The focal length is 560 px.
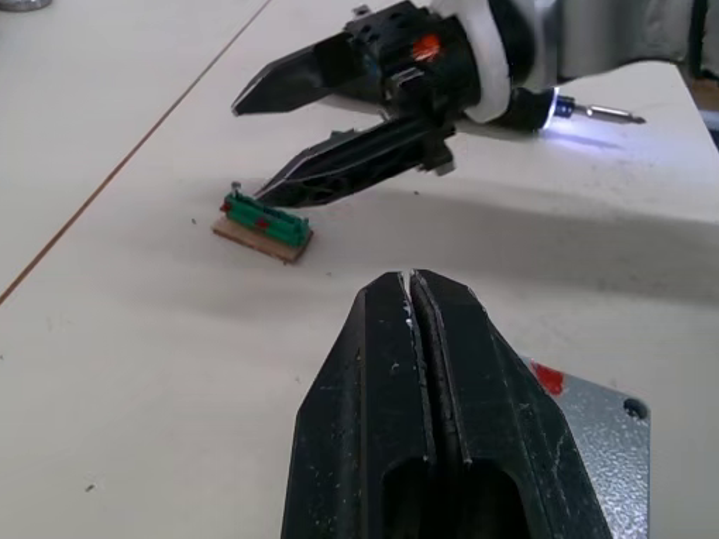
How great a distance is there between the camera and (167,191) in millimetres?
321

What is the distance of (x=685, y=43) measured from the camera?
0.24 meters

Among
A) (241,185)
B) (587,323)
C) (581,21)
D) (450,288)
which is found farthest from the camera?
(241,185)

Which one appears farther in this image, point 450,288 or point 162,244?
point 162,244

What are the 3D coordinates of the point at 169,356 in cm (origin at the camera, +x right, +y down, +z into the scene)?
(-8.3, 3.8, 24.5)

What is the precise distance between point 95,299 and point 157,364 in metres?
0.05

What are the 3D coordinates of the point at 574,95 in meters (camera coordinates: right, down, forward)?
(0.175, -0.142, 0.445)

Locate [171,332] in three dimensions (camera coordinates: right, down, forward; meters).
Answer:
(-0.086, 0.028, 0.254)

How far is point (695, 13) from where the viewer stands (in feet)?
0.75

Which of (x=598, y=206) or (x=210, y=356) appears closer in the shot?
(x=210, y=356)

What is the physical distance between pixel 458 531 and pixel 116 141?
35.0 centimetres

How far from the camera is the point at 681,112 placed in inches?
17.26

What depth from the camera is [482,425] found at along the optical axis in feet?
0.20

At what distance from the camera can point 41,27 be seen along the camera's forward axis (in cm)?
45.7

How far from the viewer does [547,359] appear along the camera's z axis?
260mm

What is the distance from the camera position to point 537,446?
0.06m

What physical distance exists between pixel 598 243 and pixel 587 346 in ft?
0.26

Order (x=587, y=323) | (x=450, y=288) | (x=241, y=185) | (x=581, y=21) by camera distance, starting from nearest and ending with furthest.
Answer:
(x=450, y=288) → (x=581, y=21) → (x=587, y=323) → (x=241, y=185)

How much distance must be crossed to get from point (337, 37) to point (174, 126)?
151mm

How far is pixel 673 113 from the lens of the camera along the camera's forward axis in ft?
1.43

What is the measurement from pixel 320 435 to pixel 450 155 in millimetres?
214

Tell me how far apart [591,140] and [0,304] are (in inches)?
15.01

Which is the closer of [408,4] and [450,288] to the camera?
[450,288]
